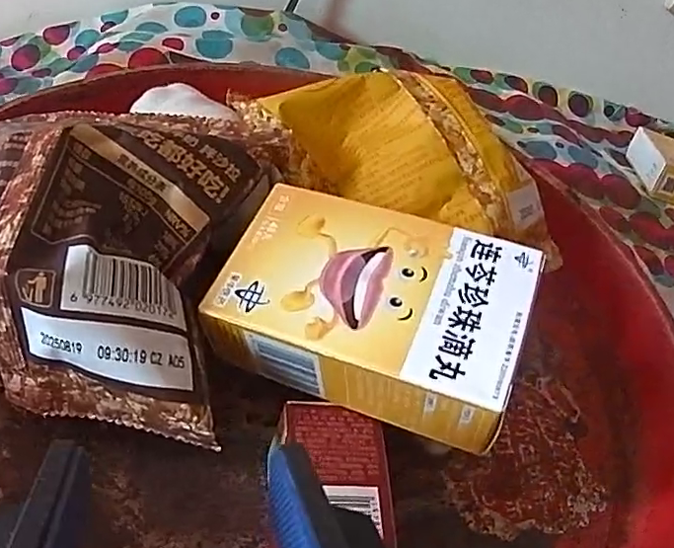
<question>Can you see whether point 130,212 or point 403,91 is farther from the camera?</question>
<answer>Point 403,91.</answer>
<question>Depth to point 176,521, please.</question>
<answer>16.3 cm.</answer>
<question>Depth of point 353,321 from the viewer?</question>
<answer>15.7 cm.</answer>
